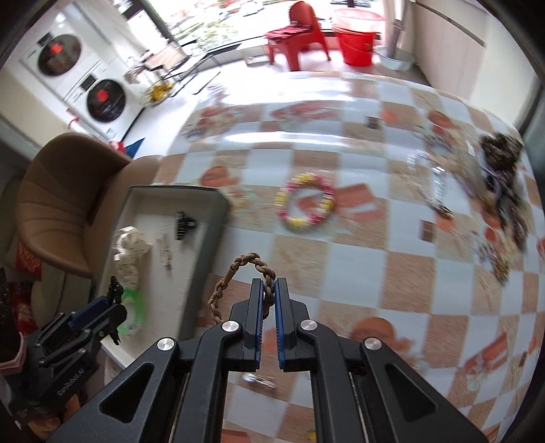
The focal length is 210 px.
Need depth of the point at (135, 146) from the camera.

150 centimetres.

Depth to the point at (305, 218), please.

24 centimetres.

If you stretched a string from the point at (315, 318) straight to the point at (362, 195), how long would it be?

15 centimetres.

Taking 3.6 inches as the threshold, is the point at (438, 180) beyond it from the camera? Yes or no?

Yes.

